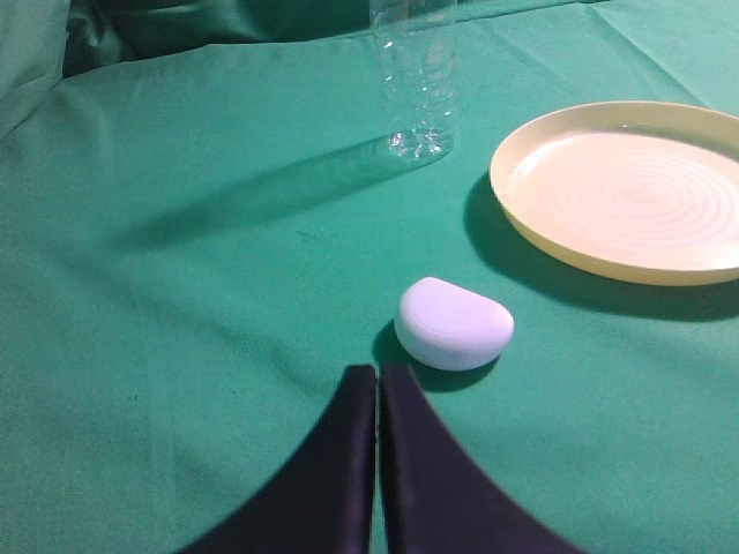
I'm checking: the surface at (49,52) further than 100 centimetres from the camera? no
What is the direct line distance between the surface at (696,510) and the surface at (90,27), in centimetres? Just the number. 74.4
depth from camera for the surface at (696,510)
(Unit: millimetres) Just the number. 217
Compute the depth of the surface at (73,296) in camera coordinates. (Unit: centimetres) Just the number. 38.6
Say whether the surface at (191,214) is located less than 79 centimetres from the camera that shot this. yes
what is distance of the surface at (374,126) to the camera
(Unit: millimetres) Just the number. 493
